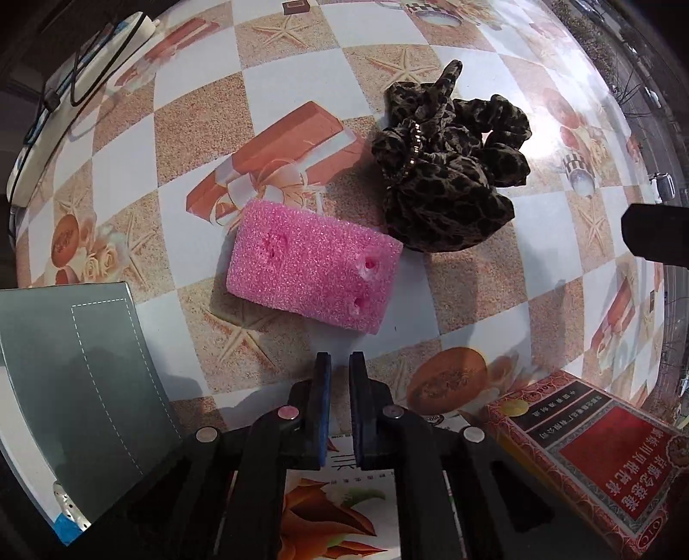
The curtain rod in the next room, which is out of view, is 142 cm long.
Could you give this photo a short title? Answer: Gripper over a seaside-patterned tablecloth
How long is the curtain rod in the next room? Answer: The curtain rod is 142 cm long.
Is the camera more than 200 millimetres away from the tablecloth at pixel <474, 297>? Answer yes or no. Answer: no
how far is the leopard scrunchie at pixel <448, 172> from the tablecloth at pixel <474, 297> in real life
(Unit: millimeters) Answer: about 67 millimetres
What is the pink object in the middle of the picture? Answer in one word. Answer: Sponge
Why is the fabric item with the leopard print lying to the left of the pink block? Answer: It isn't on the left; the leopard-print fabric lies to the upper right of the pink block.
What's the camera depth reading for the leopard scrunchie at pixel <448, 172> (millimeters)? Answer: about 90 millimetres
